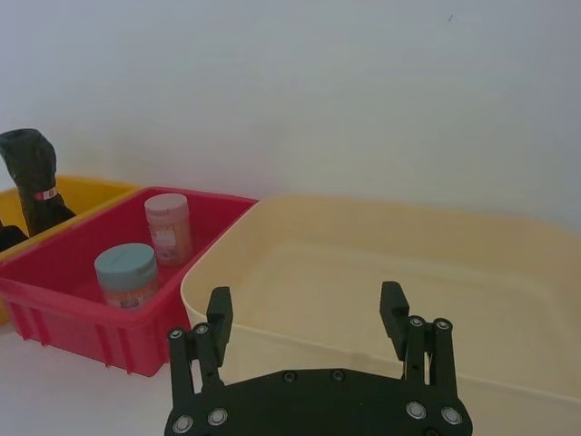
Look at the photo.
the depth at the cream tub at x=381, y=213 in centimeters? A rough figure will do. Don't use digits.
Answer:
Forty-four centimetres.
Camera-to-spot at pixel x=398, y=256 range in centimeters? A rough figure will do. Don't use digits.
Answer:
Forty-five centimetres.
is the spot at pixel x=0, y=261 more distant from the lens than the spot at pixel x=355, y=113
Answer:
Nope.
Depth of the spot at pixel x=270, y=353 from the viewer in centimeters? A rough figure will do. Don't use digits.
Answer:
Twenty-two centimetres.
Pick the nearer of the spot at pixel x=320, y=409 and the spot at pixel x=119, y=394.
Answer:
The spot at pixel x=320, y=409.
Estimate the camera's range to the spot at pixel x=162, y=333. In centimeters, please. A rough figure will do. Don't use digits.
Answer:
Twenty-nine centimetres.
